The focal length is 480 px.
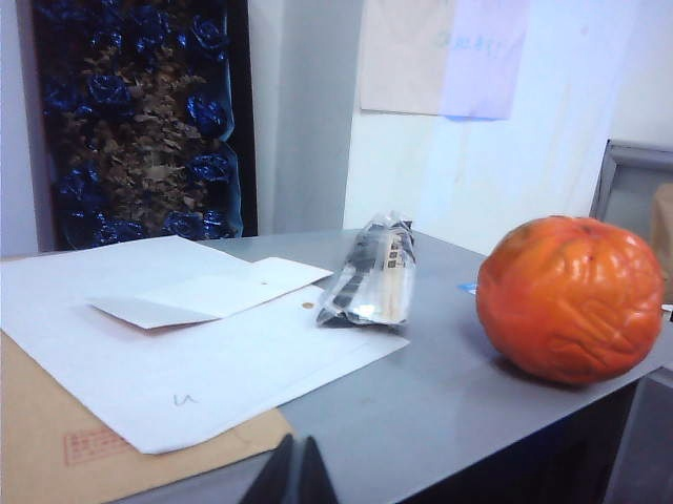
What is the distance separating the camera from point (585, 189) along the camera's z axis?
2.996ft

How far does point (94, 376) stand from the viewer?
0.595ft

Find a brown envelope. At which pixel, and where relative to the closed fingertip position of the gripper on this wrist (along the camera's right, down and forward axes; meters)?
(74,452), offset (-0.072, 0.022, 0.048)

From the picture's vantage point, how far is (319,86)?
2.039 feet

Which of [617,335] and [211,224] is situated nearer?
[617,335]

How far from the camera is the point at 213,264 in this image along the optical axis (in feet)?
1.05

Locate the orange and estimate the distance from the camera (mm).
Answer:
[571, 299], 187 mm

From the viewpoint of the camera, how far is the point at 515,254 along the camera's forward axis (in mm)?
207

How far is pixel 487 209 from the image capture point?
76.2 centimetres

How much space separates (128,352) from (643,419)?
255 millimetres

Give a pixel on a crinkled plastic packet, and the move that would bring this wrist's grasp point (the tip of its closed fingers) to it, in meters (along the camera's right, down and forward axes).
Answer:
(370, 273), offset (0.025, -0.025, 0.212)

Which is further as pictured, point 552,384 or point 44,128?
point 44,128

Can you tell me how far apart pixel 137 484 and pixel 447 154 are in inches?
23.98

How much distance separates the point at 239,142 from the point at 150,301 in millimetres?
350

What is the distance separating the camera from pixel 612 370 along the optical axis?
0.19 metres

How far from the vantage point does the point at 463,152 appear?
27.16 inches

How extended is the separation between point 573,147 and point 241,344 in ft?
2.67

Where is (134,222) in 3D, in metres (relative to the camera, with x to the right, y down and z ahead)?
(-0.219, -0.032, 0.498)

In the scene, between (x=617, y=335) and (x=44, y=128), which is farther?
(x=44, y=128)

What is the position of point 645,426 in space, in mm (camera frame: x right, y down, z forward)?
(156, 91, 250)
